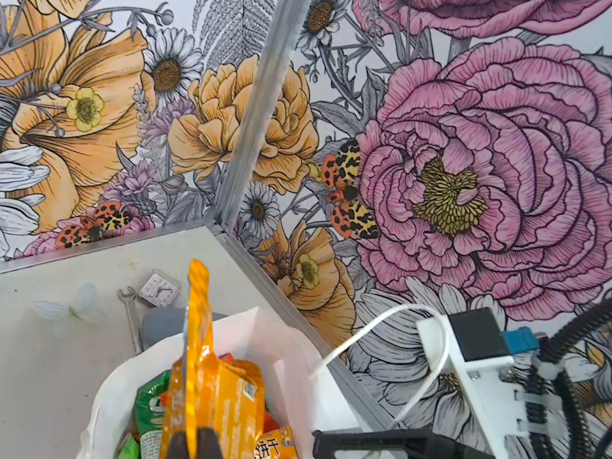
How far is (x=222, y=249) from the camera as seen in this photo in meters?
0.808

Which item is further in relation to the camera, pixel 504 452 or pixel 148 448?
pixel 148 448

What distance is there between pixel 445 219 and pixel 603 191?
0.157m

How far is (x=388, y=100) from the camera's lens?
63.6 cm

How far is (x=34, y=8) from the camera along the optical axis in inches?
16.38

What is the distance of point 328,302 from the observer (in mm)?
780

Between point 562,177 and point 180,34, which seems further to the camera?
point 180,34

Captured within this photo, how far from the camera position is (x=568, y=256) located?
54.4 cm

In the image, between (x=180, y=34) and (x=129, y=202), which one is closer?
(x=180, y=34)

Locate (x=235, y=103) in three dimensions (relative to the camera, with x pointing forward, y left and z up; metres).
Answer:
(0.756, 0.141, 0.229)

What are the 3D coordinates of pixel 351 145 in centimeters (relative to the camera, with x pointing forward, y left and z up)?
(69.0, -6.4, 13.0)

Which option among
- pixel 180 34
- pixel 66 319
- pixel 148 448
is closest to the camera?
pixel 148 448

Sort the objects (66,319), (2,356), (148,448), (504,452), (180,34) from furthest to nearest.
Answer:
(180,34), (66,319), (2,356), (148,448), (504,452)

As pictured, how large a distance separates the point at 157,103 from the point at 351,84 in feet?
1.039

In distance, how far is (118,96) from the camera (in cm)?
56.3

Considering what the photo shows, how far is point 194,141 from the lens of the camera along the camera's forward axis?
73.0 cm

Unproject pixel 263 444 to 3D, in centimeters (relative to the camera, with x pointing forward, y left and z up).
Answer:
(29.6, 3.4, -15.1)

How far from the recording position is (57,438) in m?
0.414

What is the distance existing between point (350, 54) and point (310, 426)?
53.3 cm

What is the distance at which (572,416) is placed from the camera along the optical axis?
0.290m

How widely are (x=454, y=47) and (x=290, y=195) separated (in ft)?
1.134

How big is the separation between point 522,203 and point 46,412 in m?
0.635

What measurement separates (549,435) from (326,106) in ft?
1.764
